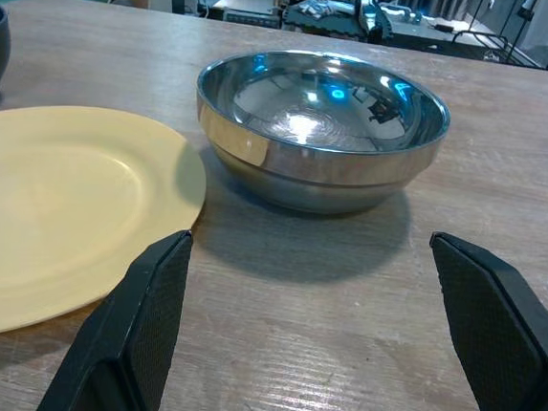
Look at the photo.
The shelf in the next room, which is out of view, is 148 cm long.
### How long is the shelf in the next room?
The shelf in the next room is 148 cm long.

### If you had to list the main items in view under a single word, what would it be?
Dishes

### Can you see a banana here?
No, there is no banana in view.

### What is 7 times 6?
It is 42.

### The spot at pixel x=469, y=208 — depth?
29.4 centimetres.

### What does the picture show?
A shiny metal bowl and a yellow plate sit on a wooden table, with two black gripper fingers in the foreground.

